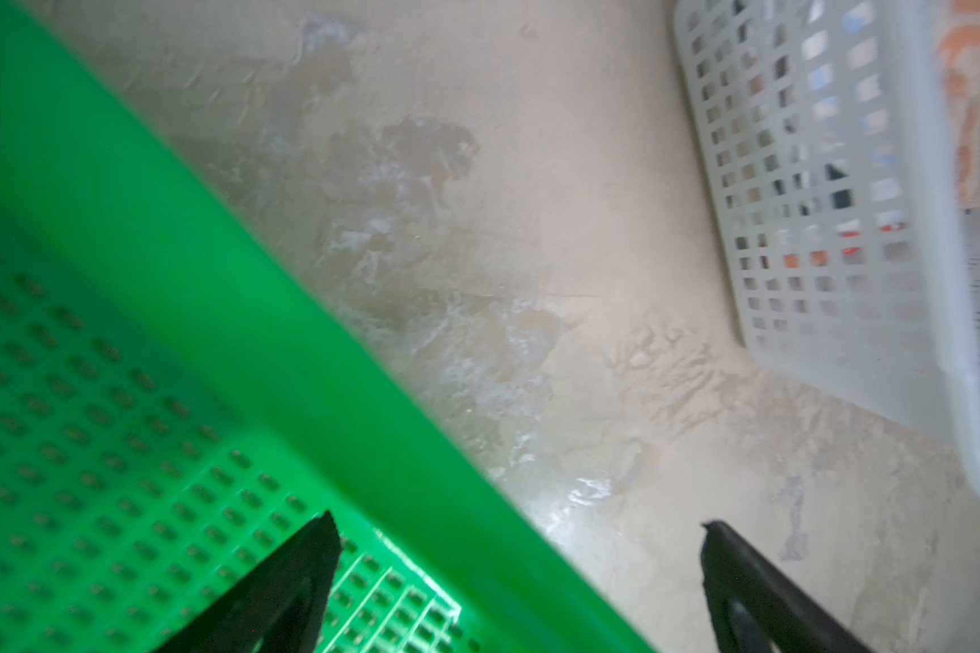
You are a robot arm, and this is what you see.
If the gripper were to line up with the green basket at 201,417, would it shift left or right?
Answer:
Left.
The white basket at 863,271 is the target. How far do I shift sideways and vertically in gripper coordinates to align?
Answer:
Right: 13.6 centimeters and up: 4.0 centimeters.
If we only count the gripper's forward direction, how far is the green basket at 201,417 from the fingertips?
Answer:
Approx. 4.0 centimeters.
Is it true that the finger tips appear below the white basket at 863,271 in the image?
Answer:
Yes.
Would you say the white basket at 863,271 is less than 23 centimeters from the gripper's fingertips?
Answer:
Yes.
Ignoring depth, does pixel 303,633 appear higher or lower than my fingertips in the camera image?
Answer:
Lower.
